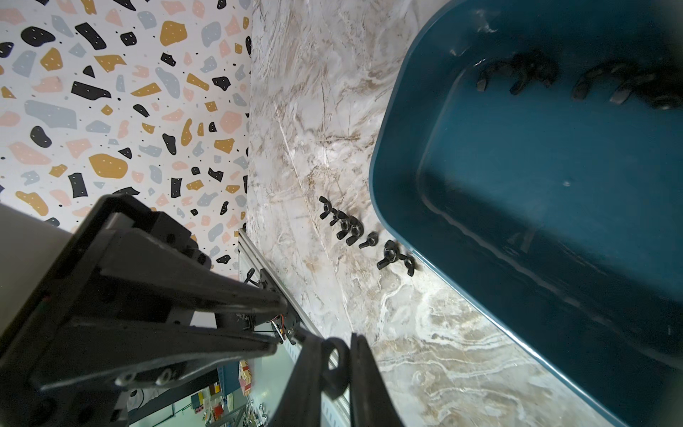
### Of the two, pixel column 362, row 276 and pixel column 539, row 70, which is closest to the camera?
Pixel column 539, row 70.

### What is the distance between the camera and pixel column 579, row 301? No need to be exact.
Around 16 centimetres.

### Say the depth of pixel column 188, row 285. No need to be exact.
Around 10 centimetres.

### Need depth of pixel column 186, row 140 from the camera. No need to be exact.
Around 63 centimetres.

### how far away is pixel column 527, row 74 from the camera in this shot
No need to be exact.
Around 17 centimetres.

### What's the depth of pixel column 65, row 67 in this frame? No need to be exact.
Around 48 centimetres.

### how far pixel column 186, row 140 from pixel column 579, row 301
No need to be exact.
Around 77 centimetres.

